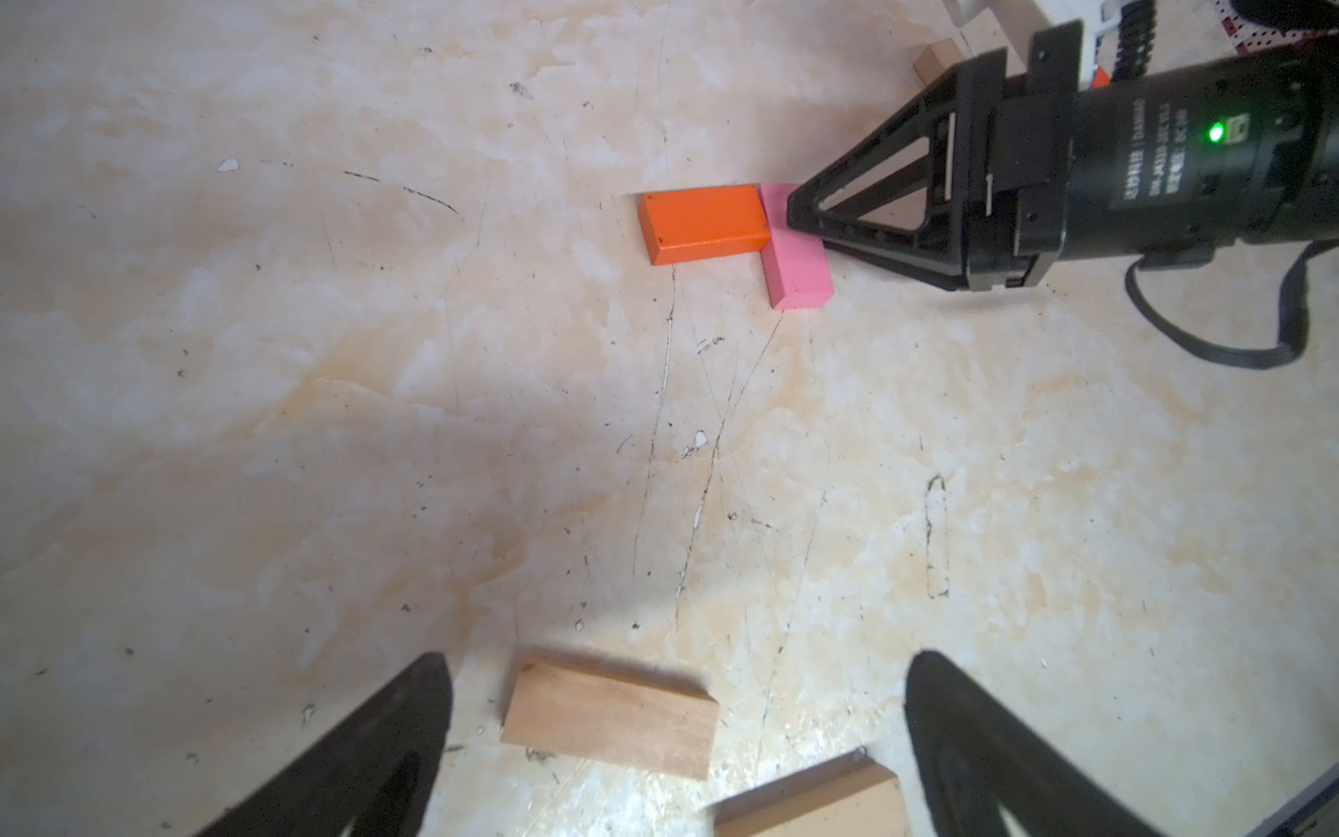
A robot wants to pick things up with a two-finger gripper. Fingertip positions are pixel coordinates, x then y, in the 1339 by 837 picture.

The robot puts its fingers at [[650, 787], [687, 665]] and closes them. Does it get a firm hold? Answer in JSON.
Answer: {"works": true}

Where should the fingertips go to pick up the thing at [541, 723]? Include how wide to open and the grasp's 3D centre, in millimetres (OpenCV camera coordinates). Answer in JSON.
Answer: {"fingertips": [[596, 790], [629, 640]], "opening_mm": 48, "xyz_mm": [-24, 105, 177]}

